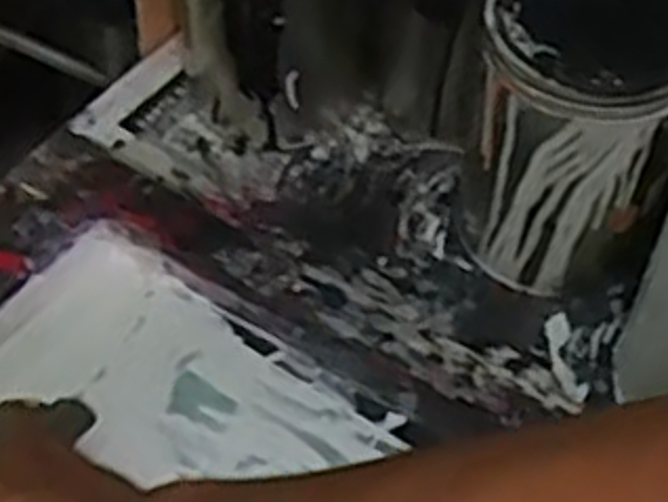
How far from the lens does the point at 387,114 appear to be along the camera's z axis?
736 millimetres

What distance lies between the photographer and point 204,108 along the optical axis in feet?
2.408

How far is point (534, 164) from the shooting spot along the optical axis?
1.936 ft

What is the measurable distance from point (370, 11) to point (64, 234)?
0.689 ft

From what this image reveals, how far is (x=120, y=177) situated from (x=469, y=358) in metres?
0.218

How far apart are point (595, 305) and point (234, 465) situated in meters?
0.221

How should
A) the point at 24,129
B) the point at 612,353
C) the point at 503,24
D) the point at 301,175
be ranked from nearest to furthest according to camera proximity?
the point at 503,24 → the point at 612,353 → the point at 301,175 → the point at 24,129

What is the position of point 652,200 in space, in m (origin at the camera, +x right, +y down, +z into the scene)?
(0.169, -0.027, 0.638)

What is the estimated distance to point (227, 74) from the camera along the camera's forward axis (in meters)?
0.699

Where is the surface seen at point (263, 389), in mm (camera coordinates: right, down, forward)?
(-35, 69, 611)

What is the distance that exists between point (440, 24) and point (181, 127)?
0.172m

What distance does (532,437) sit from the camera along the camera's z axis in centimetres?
37.5

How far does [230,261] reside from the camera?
62.5 cm

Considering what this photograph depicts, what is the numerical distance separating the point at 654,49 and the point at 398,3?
16.4 cm

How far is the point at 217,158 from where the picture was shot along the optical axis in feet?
2.360

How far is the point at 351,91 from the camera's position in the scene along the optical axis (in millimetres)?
740

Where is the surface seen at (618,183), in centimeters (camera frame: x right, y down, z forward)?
(14.0, -3.3, 59.2)

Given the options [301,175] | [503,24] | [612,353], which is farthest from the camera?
[301,175]

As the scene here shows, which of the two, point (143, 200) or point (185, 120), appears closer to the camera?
point (143, 200)

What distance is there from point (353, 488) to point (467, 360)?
18.8cm

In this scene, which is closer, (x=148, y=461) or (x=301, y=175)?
(x=148, y=461)

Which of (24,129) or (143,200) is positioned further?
(24,129)

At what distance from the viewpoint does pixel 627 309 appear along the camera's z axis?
2.146 feet
